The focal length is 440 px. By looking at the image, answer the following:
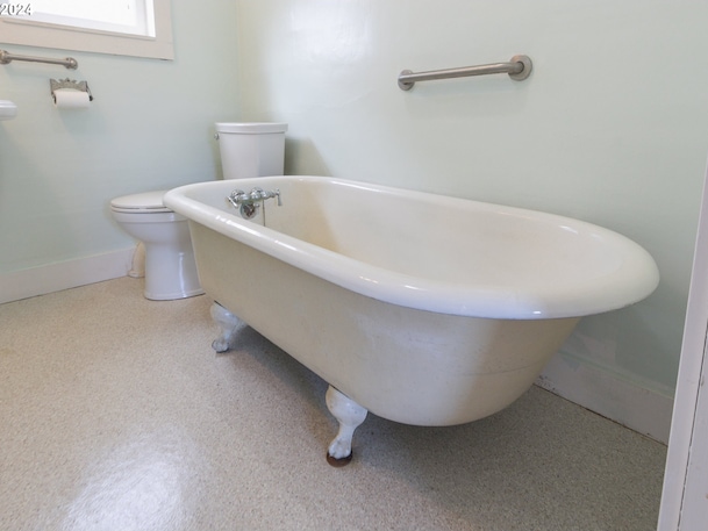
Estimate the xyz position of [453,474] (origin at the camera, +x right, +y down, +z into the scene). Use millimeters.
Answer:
(236, 495, 1040)

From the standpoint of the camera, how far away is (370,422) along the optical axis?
1221 millimetres

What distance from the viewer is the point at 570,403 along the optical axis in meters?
1.33

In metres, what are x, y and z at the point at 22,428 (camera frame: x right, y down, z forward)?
(-0.88, 0.43, 1.17)

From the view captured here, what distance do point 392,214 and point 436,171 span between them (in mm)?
220

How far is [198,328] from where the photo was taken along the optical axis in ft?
5.71

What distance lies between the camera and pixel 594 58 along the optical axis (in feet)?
3.70

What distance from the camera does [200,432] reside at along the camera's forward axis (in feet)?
3.82

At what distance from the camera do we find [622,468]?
106cm

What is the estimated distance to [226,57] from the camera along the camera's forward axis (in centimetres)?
237

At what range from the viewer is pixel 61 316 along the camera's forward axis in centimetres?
180

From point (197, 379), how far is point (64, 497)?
0.49 m

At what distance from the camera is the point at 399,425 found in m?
1.21

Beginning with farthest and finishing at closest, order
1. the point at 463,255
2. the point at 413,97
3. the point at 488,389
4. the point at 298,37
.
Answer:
the point at 298,37, the point at 413,97, the point at 463,255, the point at 488,389

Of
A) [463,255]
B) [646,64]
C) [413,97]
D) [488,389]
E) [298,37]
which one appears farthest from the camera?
[298,37]

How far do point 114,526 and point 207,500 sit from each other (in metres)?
0.18

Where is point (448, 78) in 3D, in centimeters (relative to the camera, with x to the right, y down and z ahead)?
(30, -60, 141)

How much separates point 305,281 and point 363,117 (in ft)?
3.47

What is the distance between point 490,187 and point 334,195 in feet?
2.05

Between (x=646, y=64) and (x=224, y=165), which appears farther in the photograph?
(x=224, y=165)

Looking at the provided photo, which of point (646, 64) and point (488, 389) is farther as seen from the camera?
point (646, 64)

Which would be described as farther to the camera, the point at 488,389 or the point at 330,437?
the point at 330,437

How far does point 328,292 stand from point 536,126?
2.68 feet
